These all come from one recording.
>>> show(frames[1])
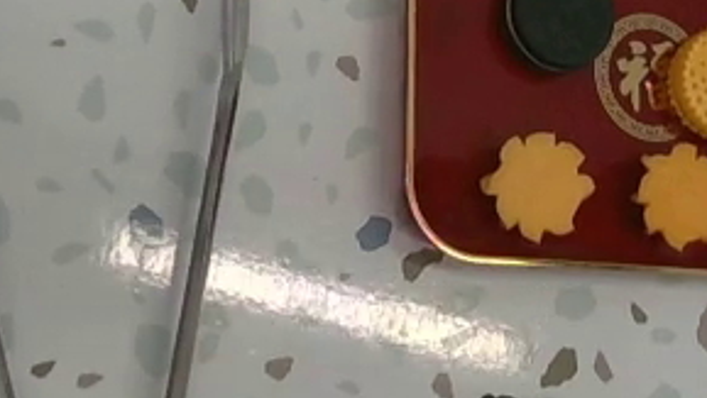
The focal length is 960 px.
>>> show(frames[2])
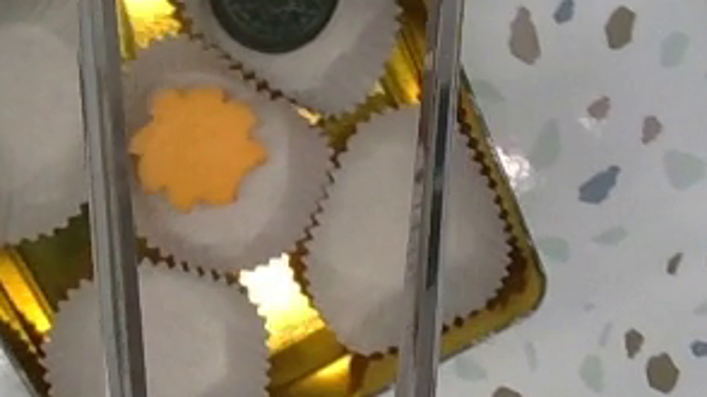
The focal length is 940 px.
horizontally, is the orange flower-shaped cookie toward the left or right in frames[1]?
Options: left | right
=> right
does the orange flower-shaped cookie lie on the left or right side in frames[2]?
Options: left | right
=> left
